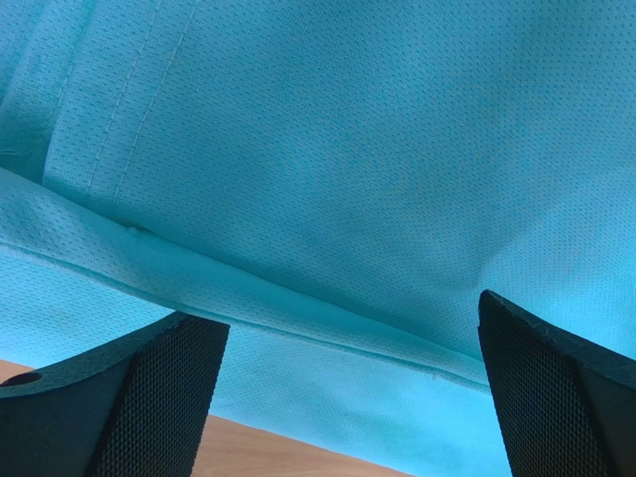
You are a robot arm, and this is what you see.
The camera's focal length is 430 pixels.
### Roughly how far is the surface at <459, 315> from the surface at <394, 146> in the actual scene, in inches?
2.9in

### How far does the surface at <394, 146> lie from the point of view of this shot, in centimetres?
12.1cm

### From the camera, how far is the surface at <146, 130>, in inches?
4.4in

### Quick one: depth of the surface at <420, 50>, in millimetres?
105mm

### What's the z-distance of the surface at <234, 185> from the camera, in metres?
0.124m

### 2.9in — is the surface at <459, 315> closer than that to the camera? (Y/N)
N

